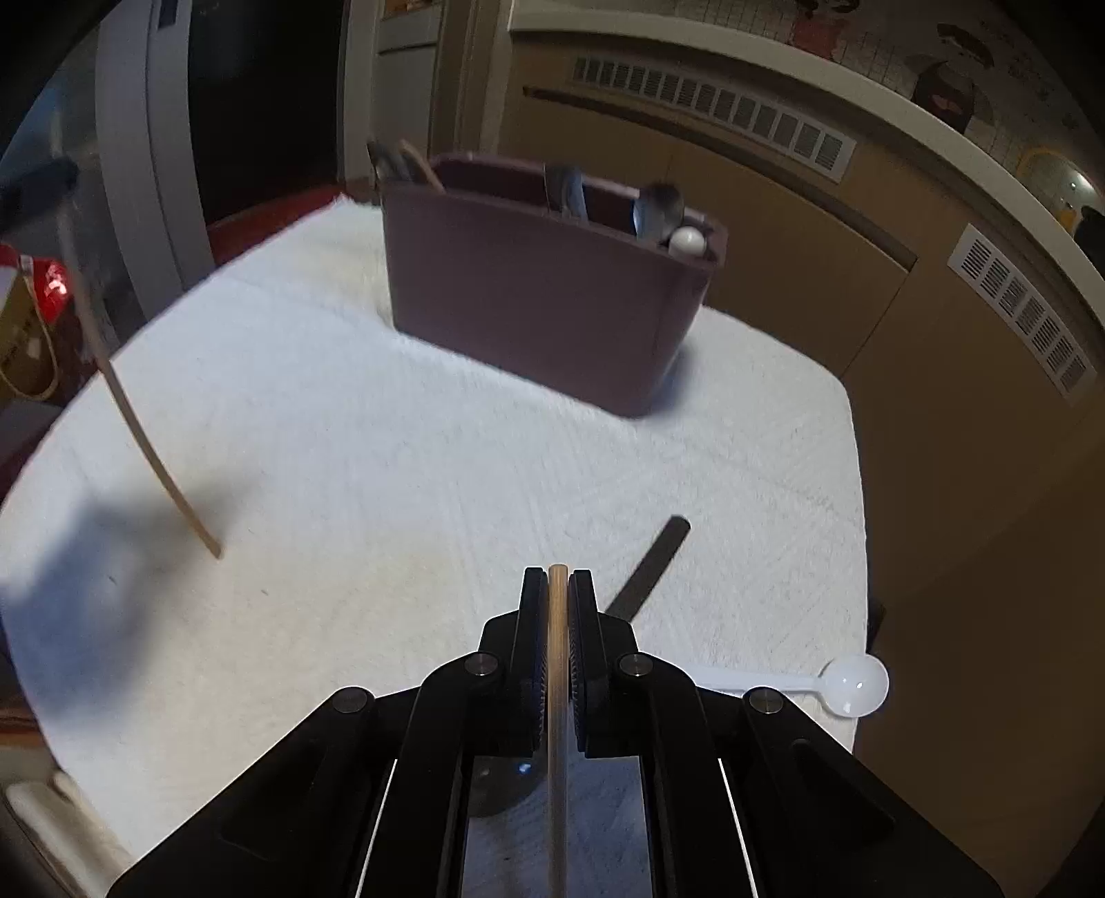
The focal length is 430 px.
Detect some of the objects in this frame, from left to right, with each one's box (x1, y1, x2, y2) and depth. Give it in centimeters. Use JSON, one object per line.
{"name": "metal spoon", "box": [367, 140, 412, 182], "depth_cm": 17.3}
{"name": "metal spoon", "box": [544, 164, 588, 221], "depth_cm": 19.2}
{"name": "metal spoon", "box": [633, 182, 685, 245], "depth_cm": 19.7}
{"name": "white plastic spoon", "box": [682, 654, 890, 718], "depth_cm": 15.9}

